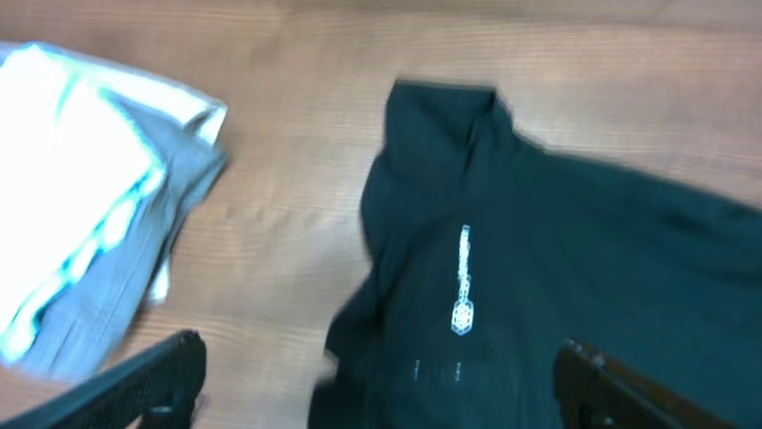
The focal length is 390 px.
Question: what's the side-to-side gap from the fingers to the fabric @ (80, 172)
Answer: 27 cm to the left

Question: Is the cloth @ (612, 262) located on the left relative to the gripper in this image? Reply YES or NO.
Answer: NO

Question: How far is the fabric @ (80, 172) beyond where the jaws currently end, along the gripper axis?
Answer: Roughly 26 cm

Question: After going 21 cm forward, am I still short of the cloth @ (612, 262)? Reply YES or NO.
Answer: YES

